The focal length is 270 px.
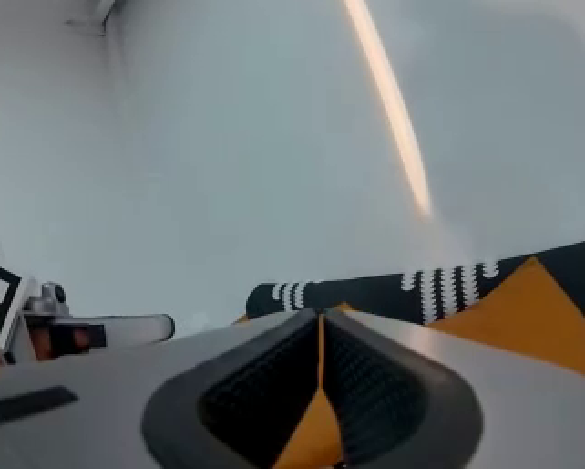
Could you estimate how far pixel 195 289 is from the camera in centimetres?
172.4

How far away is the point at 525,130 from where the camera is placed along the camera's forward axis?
539 mm

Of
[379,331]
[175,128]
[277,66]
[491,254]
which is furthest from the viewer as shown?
[175,128]

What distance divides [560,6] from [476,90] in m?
0.340

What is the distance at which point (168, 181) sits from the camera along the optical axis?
60.38 inches

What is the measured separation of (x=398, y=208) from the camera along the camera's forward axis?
2.743 ft

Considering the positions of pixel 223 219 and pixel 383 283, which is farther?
pixel 223 219

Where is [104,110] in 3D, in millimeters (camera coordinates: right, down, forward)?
(-1267, -747, 1540)

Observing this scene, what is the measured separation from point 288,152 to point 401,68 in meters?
0.504

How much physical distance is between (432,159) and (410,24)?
0.412 metres

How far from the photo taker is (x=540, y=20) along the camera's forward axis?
399 millimetres

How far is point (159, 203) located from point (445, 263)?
5.233ft

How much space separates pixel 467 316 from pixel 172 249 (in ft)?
5.361

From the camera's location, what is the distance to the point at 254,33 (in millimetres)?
907

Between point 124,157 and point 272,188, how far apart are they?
3.924 feet

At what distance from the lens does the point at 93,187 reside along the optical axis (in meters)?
1.496

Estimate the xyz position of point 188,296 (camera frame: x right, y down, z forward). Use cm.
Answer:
(-67.4, 41.5, 181.1)

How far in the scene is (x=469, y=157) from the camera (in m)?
0.655

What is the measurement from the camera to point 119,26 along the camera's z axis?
144.4 cm

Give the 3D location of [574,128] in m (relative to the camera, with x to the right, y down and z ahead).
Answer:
(0.724, -0.232, 0.459)

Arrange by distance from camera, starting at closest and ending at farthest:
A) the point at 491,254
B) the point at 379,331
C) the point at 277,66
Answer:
1. the point at 379,331
2. the point at 491,254
3. the point at 277,66

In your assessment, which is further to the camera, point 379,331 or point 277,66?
point 277,66

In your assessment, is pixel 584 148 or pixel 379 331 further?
pixel 584 148
